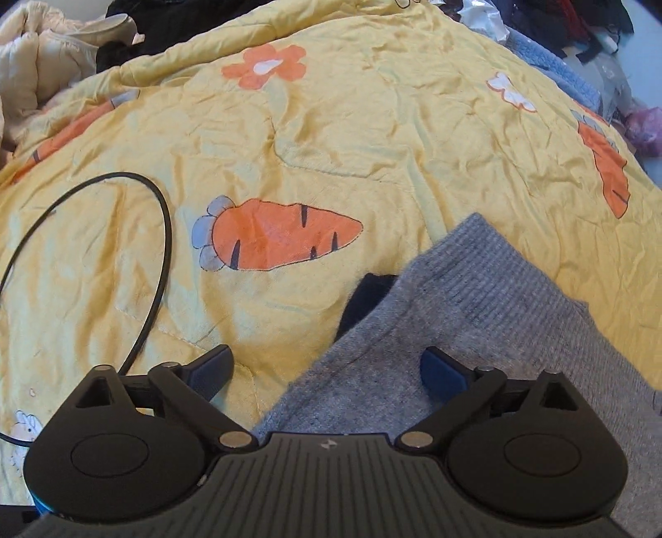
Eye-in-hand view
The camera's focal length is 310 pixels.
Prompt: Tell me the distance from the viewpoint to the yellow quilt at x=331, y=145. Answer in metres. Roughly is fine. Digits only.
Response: 0.21

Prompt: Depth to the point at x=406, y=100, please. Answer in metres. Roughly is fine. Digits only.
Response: 0.23

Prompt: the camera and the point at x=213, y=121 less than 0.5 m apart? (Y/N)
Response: Y

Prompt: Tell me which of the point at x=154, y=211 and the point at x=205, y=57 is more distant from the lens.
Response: point at x=205, y=57

